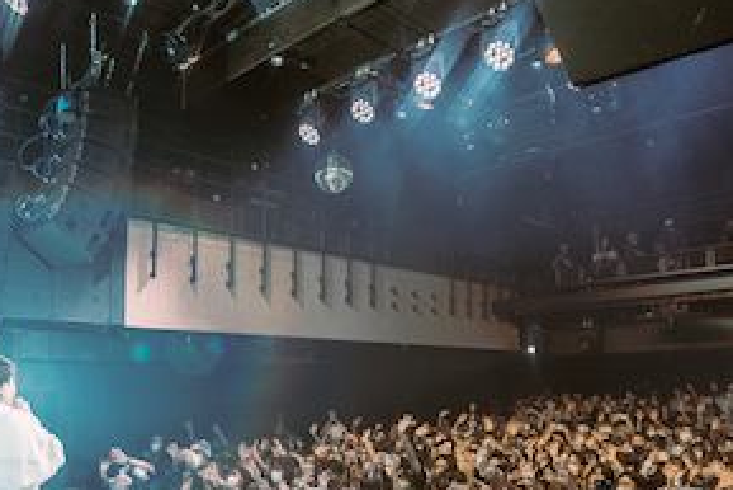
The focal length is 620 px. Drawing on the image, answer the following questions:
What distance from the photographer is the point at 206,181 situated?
8.75 meters

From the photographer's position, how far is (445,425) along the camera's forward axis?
12.2 m

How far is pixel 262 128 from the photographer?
9.56 meters

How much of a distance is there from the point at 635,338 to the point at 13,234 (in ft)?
41.6

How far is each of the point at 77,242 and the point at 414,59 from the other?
377 centimetres

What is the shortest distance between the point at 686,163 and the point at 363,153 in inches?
235

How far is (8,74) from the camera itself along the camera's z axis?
7076 mm

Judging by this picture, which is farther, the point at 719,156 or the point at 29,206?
the point at 719,156

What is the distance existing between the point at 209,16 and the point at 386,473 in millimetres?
4657

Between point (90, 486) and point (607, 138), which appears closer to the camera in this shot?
point (90, 486)

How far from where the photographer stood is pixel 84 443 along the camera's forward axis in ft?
25.8

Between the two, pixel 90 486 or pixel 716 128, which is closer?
pixel 90 486

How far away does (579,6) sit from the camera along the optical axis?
8.18 ft

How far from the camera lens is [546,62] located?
6.52 meters

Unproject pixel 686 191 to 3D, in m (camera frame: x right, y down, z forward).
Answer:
(6.35, -0.95, 13.37)

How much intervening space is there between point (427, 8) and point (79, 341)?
596 centimetres

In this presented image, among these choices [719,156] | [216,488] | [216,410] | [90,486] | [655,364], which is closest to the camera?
[216,488]

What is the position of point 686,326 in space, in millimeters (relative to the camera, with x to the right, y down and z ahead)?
(6676, 1826, 13631)

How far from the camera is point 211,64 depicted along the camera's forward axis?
271 inches

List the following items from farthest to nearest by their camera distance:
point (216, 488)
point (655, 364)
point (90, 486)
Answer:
point (655, 364)
point (90, 486)
point (216, 488)

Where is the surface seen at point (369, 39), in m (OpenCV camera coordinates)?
(-0.03, -2.20, 7.20)

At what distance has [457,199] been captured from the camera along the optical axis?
12638 millimetres

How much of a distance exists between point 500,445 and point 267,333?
3.54 m
